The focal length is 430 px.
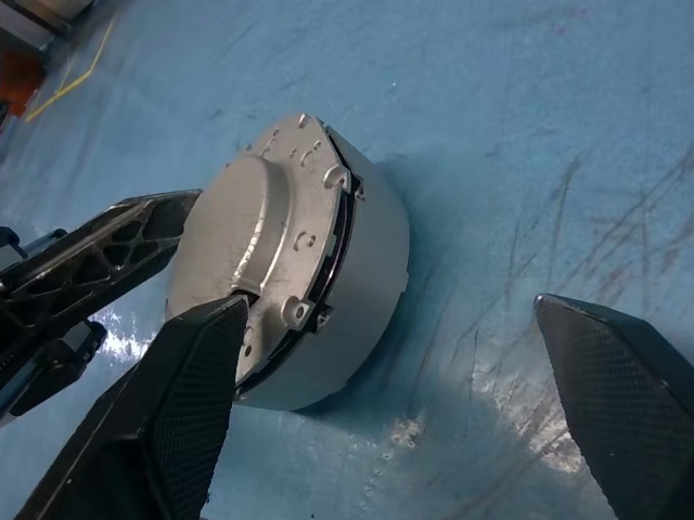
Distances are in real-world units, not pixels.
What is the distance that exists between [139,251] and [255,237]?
7.2 centimetres

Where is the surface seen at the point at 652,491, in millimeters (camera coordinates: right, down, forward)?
(47, 35, 64)

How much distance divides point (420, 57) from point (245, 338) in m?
0.139

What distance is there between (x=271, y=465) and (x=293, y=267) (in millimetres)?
89

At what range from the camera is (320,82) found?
22.4 cm

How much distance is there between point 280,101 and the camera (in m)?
0.244

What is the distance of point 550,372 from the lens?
110mm

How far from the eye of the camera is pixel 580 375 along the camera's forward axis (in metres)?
0.082

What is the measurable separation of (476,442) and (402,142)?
0.367 ft

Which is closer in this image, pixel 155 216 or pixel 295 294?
pixel 295 294

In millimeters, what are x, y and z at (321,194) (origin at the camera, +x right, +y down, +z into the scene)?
(-5, -18, 116)

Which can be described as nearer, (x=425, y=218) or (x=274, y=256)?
(x=274, y=256)

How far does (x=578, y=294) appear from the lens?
0.366 ft

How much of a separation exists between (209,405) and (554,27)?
0.516ft

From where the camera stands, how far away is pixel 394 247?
123 mm

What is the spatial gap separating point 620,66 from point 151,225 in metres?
0.166

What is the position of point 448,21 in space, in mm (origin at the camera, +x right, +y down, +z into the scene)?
(45, -100, 177)

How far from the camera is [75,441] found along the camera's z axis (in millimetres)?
59

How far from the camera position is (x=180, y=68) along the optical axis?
37.4cm

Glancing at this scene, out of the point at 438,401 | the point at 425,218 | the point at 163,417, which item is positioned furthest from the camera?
the point at 425,218

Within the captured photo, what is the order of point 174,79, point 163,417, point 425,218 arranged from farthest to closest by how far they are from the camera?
1. point 174,79
2. point 425,218
3. point 163,417

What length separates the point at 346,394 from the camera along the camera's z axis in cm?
14.7
